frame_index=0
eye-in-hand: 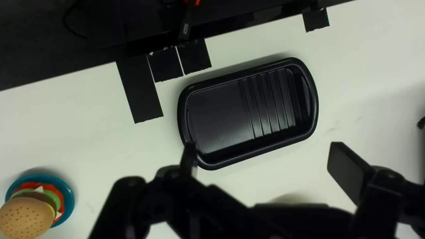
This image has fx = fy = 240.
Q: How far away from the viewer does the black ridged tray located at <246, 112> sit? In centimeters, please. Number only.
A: 45.0
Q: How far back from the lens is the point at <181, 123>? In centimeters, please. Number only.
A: 42.1
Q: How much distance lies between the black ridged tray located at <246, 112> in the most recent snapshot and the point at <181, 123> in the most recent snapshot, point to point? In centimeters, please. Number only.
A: 12.2
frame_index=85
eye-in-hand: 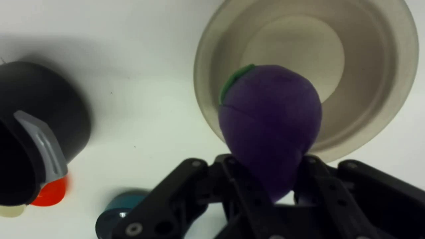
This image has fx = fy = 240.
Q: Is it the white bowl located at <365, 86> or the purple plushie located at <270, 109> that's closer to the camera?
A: purple plushie
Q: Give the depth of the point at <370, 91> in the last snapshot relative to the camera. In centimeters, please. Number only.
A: 18.4
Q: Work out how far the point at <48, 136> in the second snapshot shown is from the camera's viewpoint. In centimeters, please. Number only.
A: 17.9
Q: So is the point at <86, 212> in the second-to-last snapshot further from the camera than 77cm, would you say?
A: no
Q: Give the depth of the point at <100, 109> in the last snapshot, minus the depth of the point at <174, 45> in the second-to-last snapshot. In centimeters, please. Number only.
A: -15.6
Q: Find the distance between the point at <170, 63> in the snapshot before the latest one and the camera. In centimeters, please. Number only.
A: 41.7
